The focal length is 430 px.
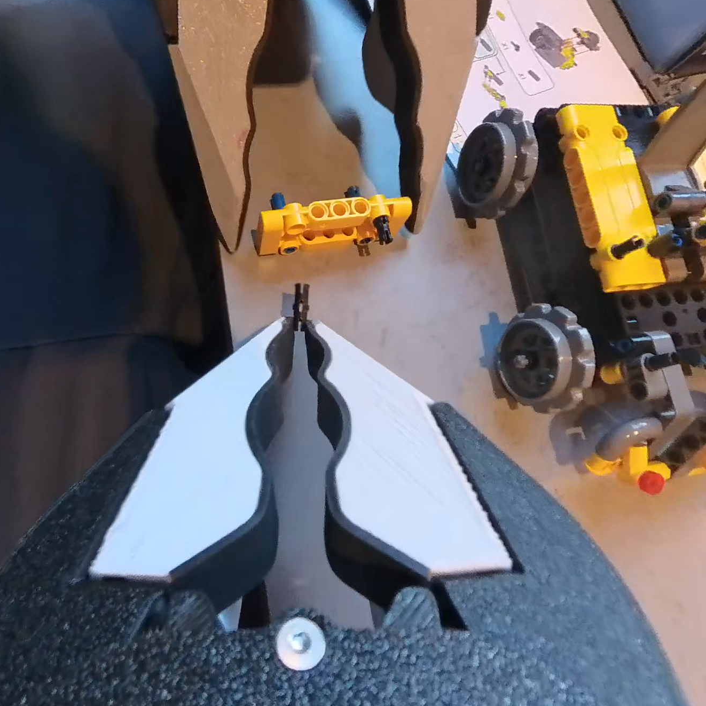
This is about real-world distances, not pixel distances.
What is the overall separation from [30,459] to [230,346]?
125 mm

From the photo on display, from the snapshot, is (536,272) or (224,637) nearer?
(224,637)

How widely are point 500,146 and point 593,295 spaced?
0.221ft

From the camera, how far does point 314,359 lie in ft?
0.424

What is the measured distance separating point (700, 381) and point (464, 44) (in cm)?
17.9

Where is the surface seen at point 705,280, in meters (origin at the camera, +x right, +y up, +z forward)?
(0.129, 0.027, 0.178)

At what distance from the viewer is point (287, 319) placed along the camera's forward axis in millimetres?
142

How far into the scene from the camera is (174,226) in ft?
0.798

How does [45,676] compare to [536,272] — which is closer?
[45,676]

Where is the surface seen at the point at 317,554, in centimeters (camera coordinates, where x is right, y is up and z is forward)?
(-1.4, -7.1, 14.8)

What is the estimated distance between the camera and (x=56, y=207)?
21.9cm

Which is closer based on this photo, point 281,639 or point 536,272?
point 281,639

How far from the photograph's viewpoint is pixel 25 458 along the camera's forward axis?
18.7cm

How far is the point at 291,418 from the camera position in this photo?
0.514 feet

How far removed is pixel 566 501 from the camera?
7.14 inches

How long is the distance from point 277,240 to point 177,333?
11.6 cm

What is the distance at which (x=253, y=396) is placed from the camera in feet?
0.317

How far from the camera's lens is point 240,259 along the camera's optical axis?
0.543ft

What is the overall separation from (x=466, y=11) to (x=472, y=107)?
7.8 centimetres

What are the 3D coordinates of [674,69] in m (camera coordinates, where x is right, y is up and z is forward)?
(0.162, 0.146, 0.250)

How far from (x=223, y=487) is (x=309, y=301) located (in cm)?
10.6
